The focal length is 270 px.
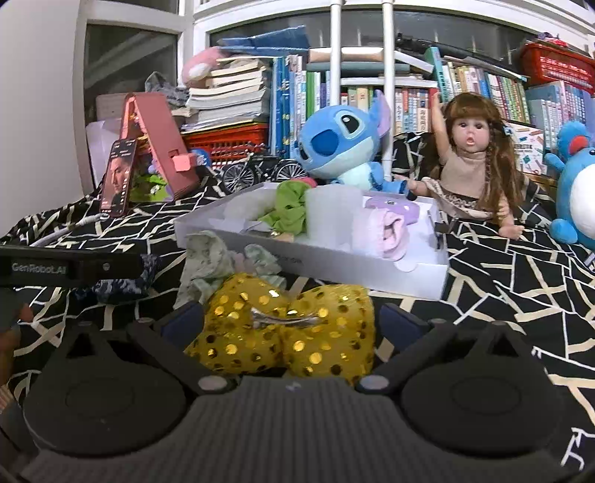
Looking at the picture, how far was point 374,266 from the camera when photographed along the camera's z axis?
22.7 centimetres

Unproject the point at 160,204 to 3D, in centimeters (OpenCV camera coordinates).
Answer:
(-27.1, -6.5, 51.9)

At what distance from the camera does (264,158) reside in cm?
55.9

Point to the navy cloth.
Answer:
(123, 282)

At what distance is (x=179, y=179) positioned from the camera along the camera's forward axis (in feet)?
1.816

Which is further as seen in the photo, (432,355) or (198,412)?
(432,355)

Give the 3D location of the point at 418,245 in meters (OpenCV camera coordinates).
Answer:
(0.148, 0.010, 0.307)

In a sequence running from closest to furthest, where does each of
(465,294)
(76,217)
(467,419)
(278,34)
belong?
(467,419) < (465,294) < (76,217) < (278,34)

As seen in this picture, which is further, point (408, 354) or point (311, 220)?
point (311, 220)

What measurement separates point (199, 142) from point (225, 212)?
1.066 feet

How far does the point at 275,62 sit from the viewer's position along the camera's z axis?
0.509 metres

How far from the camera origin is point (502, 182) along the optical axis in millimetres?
346

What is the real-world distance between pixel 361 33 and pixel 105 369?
93.8cm

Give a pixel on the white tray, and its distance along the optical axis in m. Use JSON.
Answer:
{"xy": [334, 260], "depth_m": 0.241}

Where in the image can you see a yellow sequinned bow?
[286,330]

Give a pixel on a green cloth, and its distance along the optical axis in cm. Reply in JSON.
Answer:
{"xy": [290, 211], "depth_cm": 32.6}

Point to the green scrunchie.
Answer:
(215,260)

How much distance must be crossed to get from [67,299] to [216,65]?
611 millimetres

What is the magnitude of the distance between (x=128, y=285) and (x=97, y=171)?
0.550 m

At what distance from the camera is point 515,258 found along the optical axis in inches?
10.75

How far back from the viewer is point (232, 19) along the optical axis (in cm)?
68.4

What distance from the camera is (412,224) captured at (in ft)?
1.212
